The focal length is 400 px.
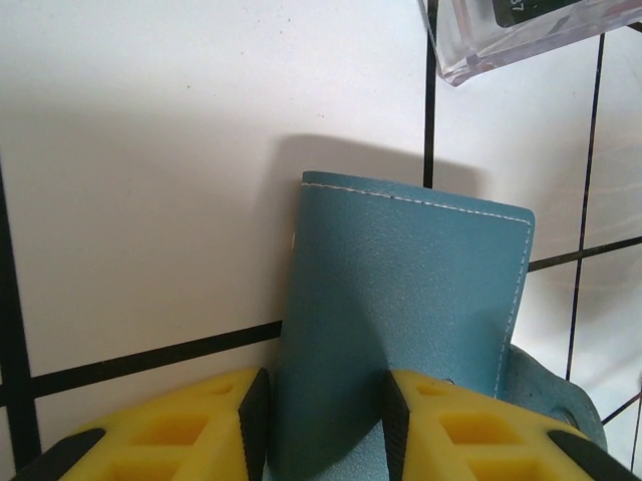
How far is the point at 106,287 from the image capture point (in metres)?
0.073

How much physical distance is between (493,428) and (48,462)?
0.070 m

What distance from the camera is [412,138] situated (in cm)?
11.0

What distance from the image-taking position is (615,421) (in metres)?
0.227

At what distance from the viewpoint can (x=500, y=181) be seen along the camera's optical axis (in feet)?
0.441

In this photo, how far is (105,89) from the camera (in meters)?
0.068

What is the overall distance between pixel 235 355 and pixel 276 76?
0.062m

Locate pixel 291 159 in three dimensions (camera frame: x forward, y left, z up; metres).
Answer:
(0.090, 0.006, 0.019)

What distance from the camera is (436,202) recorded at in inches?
3.60

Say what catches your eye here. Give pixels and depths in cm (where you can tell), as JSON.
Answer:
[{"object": "clear tray", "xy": [471, 55]}, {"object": "card holder", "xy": [401, 301], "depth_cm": 9.1}]

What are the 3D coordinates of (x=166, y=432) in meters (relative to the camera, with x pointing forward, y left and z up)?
(0.071, 0.028, -0.034)

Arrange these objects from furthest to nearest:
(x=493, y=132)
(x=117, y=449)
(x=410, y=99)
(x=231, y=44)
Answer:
(x=493, y=132) > (x=410, y=99) > (x=231, y=44) > (x=117, y=449)

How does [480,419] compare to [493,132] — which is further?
[493,132]

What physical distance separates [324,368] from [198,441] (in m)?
0.031

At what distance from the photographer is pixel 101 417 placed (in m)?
0.075

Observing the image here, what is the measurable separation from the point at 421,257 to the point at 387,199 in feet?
0.056

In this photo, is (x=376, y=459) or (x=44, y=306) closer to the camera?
(x=44, y=306)

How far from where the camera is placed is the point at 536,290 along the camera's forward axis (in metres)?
0.158
